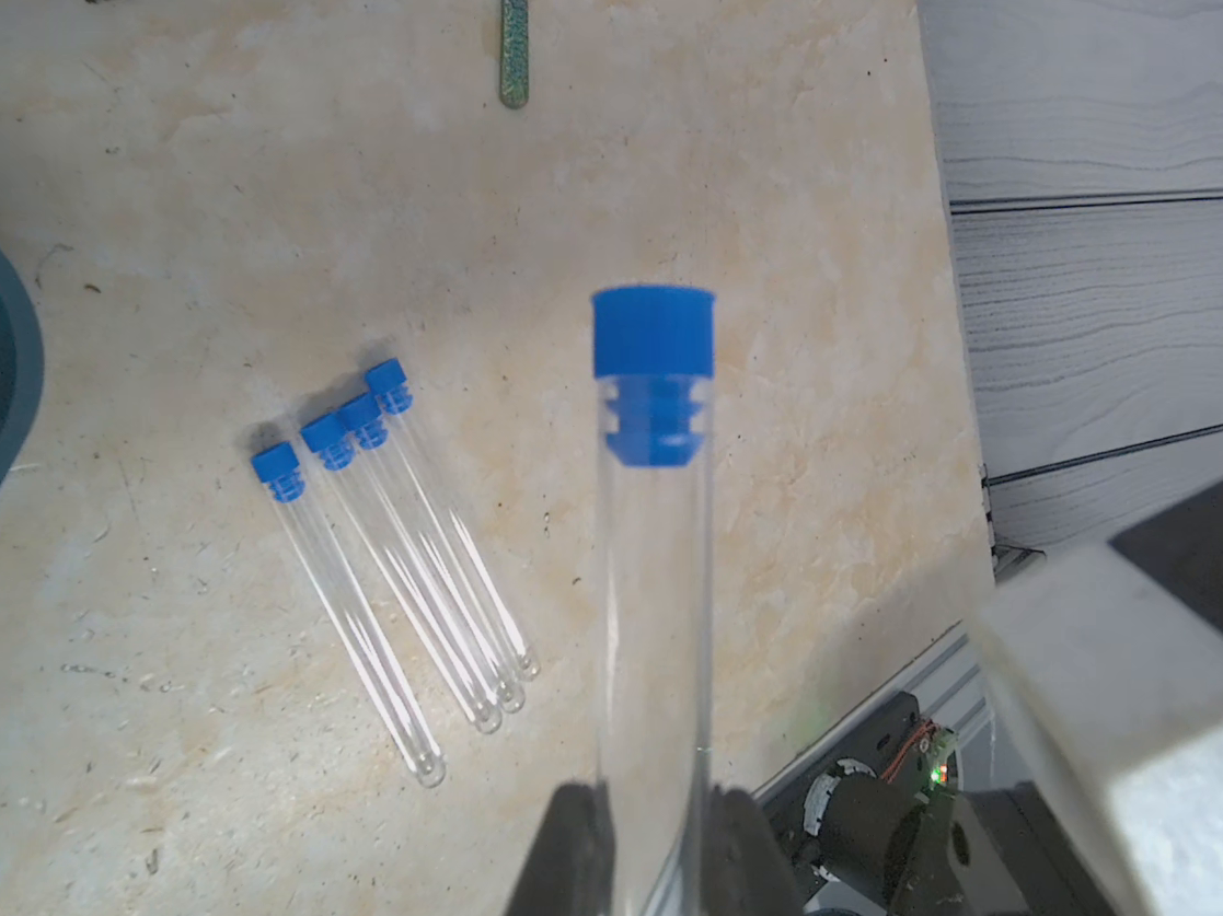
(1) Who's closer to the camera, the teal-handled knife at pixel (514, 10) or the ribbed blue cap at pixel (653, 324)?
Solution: The ribbed blue cap
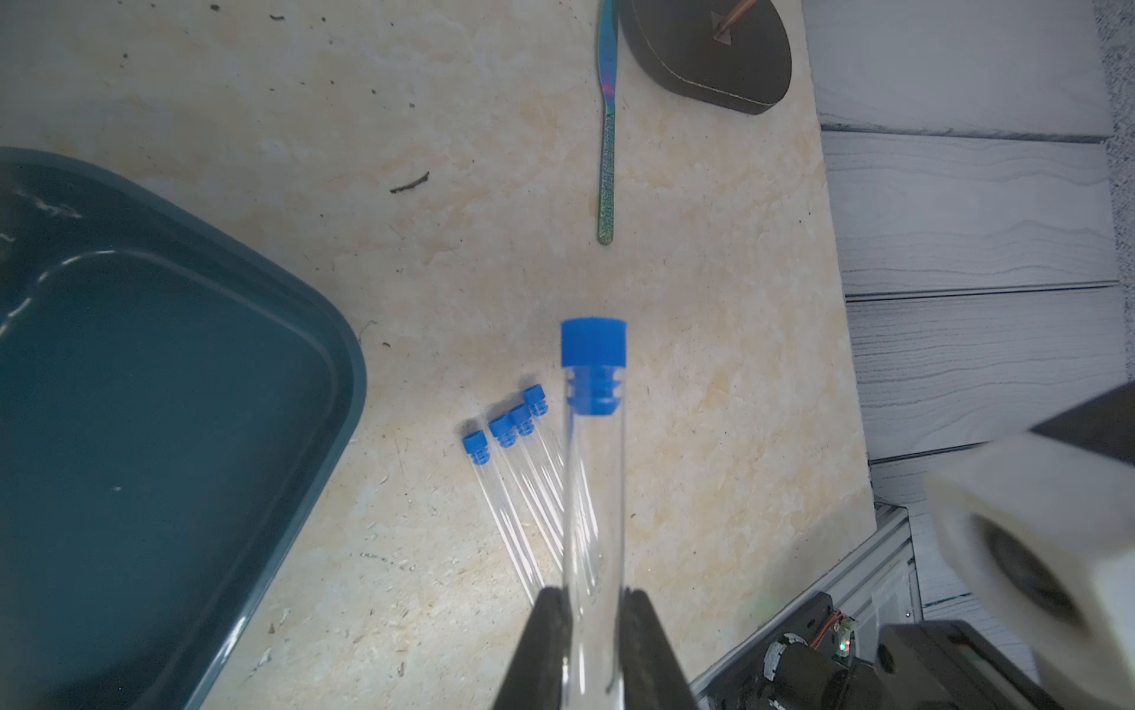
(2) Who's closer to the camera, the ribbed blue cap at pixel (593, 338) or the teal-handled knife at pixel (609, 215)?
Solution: The ribbed blue cap
